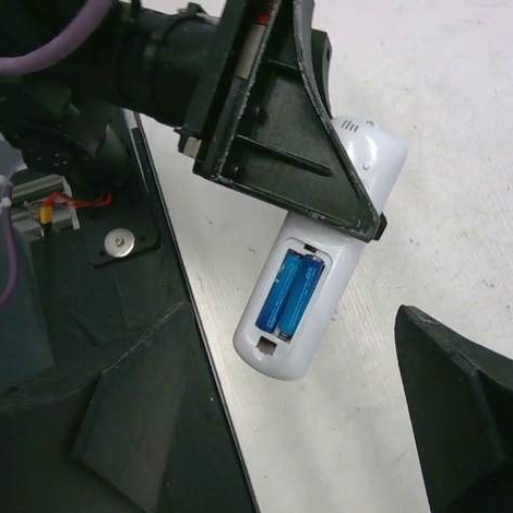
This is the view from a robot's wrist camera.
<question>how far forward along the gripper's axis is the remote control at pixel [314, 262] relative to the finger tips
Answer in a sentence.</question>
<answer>For the fingertips to be even with the remote control at pixel [314, 262], the arm must advance 6.0 cm.</answer>
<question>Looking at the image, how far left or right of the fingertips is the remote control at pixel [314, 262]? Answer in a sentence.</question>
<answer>The left-right offset of the remote control at pixel [314, 262] with respect to the end effector is 1.0 cm to the right.</answer>
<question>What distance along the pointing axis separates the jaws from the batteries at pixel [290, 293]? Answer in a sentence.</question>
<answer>Moving straight along its axis, the tool tip reaches the level of the batteries at pixel [290, 293] after 5.1 cm.</answer>
